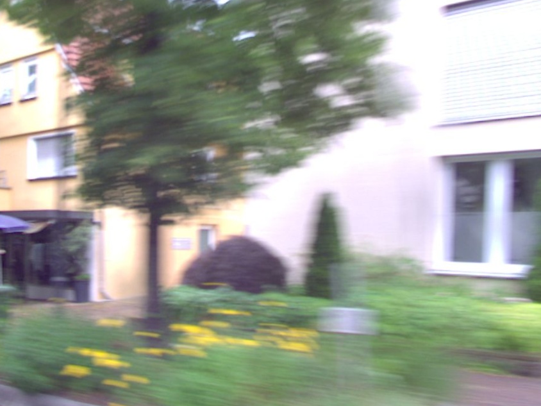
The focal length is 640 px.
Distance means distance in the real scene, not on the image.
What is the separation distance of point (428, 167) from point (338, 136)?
3418 mm

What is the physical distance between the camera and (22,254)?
71.5 feet

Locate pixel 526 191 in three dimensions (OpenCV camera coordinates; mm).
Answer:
(6886, -262, 18523)

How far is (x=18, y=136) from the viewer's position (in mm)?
20290

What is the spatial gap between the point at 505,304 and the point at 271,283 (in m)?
3.81

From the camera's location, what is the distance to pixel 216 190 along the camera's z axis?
19.8 feet

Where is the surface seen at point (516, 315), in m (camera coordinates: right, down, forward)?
(2.95, 1.34, 8.12)

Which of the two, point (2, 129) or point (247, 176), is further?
point (2, 129)

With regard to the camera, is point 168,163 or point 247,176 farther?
point 247,176

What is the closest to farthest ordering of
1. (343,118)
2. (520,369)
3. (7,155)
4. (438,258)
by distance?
(520,369) → (343,118) → (438,258) → (7,155)

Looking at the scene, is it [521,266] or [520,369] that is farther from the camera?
[521,266]

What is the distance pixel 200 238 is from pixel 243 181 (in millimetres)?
15816

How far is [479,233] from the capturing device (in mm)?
12289

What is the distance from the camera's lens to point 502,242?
12066 mm

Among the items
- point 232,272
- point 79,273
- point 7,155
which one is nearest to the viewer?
point 232,272

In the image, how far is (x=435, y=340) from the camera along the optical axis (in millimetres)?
5416

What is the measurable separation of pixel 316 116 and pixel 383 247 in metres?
4.64

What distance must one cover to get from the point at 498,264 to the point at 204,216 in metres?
7.77

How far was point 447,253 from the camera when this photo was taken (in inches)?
495

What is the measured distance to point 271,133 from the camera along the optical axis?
7.68 m

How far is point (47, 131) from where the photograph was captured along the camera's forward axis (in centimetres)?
1941

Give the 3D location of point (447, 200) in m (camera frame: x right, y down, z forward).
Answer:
(3.30, -0.02, 12.67)

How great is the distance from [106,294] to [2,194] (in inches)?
213
